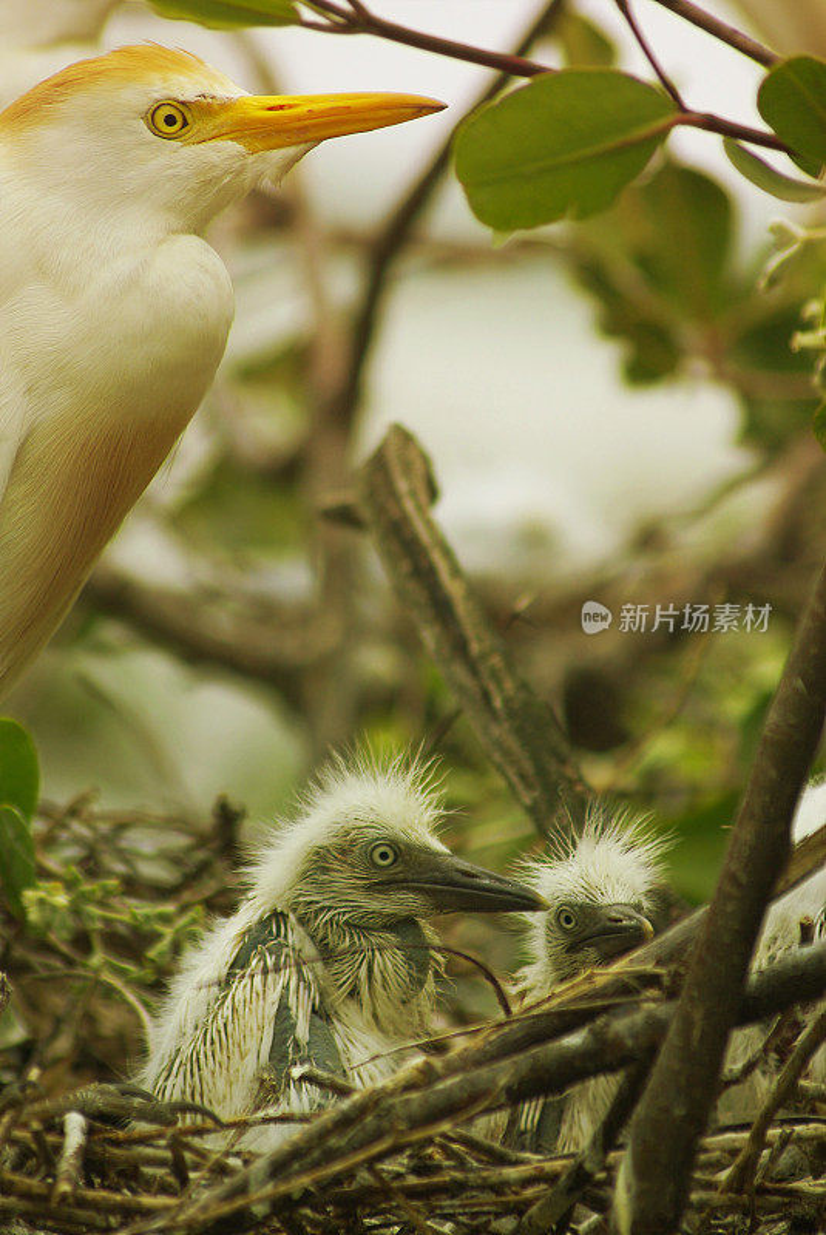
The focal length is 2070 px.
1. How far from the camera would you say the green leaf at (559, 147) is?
around 43.4 centimeters
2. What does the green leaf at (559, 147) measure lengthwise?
around 4.7 centimeters
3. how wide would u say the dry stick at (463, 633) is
around 1.9 centimeters
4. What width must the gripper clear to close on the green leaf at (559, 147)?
around 3.0 centimeters
